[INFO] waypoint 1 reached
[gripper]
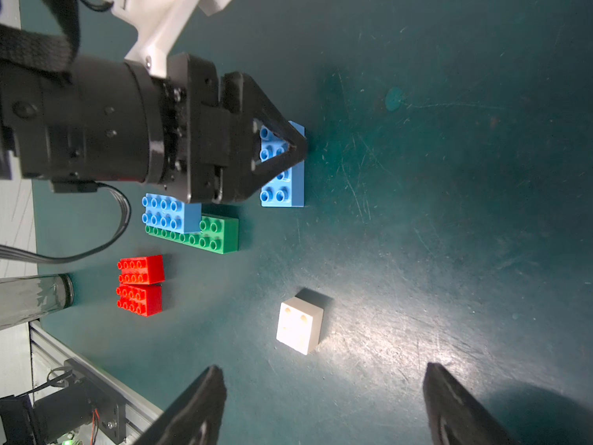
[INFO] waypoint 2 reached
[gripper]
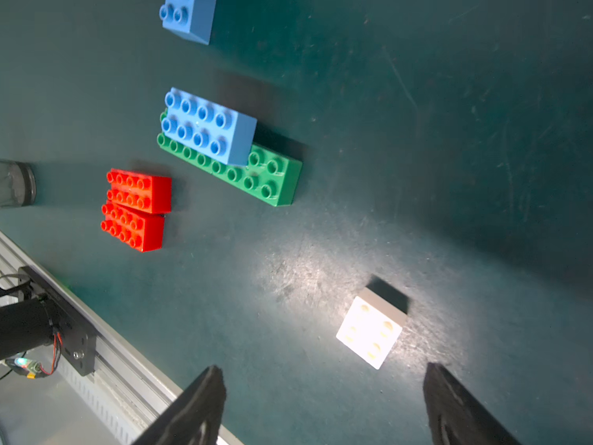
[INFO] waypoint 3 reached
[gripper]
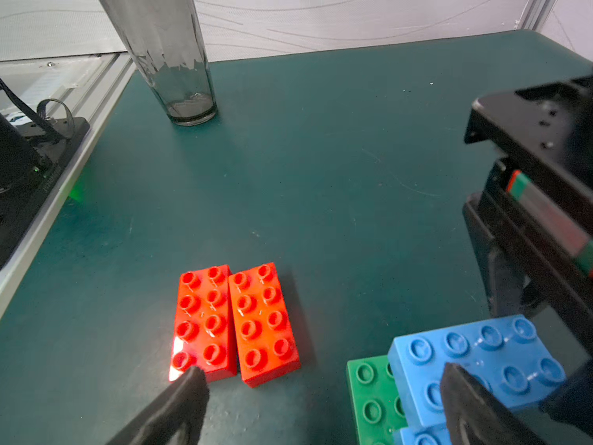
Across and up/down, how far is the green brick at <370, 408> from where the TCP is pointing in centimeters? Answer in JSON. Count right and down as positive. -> {"right_cm": 2.9, "down_cm": 4.8}
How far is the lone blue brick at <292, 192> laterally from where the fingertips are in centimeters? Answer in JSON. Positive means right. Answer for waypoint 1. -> {"right_cm": -1.8}
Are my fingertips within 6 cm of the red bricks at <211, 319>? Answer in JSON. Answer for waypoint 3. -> {"estimate": false}
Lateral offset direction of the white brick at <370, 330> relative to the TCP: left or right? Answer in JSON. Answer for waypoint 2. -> {"estimate": "right"}
